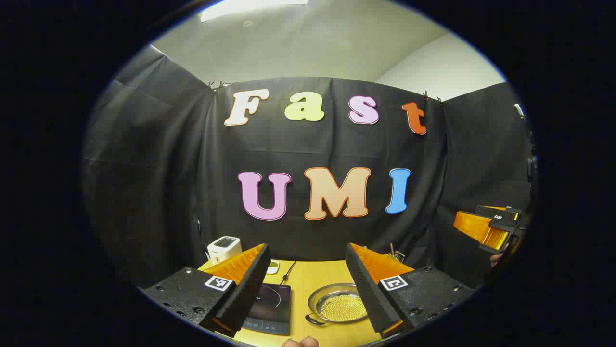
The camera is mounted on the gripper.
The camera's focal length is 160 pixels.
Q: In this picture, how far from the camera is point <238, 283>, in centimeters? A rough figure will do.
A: It's roughly 7 cm from the lens.
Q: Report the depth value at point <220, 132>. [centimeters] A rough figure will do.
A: Approximately 80 cm.
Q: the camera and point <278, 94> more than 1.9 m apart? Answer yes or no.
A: No.
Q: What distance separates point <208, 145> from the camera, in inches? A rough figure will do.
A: I'd estimate 31 in.
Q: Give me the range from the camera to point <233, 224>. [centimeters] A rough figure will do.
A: Roughly 78 cm.
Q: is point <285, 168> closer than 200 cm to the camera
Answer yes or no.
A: Yes.
